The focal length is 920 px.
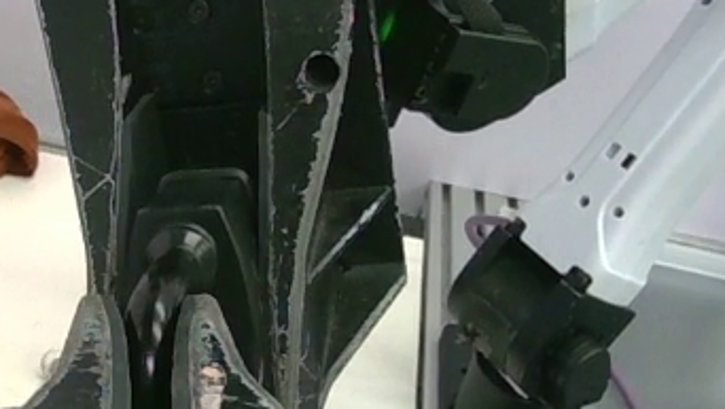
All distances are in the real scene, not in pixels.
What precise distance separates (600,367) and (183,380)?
461 mm

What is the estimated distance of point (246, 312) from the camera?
0.177 meters

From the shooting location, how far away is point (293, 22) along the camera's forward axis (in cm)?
19.8

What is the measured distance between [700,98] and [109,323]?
0.421 metres

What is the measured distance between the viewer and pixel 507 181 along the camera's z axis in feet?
2.817

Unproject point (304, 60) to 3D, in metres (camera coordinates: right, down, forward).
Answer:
(-0.013, -0.031, 0.198)

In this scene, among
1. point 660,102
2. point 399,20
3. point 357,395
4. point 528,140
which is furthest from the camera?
point 528,140

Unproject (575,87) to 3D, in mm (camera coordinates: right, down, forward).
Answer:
(170, -97, 808)

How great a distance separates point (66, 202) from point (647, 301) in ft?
1.534

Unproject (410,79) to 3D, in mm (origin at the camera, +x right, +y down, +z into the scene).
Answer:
(15, -43, 324)

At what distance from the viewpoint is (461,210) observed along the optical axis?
2.732 ft

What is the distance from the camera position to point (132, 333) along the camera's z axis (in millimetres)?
120

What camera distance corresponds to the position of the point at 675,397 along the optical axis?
0.688 meters

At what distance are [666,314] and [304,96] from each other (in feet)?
2.079

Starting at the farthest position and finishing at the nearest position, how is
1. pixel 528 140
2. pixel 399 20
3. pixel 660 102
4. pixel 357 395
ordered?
pixel 528 140, pixel 357 395, pixel 660 102, pixel 399 20

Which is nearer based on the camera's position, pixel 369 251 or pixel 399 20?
pixel 369 251

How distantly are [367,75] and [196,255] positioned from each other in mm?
79

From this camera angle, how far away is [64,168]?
748 mm

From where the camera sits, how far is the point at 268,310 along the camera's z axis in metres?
0.183

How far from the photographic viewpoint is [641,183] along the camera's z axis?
1.639 ft

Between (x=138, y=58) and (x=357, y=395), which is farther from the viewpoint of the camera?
(x=357, y=395)

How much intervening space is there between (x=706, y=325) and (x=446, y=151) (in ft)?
0.809
